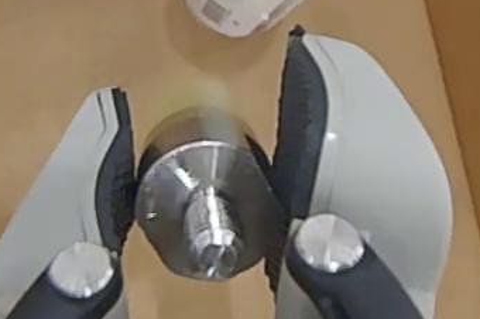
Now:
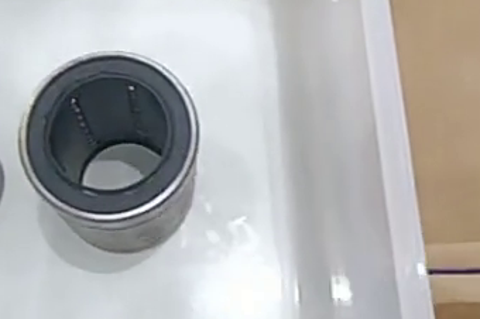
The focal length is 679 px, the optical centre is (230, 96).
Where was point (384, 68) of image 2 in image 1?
out of view
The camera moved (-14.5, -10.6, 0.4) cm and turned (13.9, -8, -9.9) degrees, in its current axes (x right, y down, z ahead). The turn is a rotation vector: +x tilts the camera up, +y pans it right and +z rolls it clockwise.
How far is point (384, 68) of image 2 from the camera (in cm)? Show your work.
Same point in image 1: out of view, so can't triangulate
Estimated depth ~ 17.6 cm
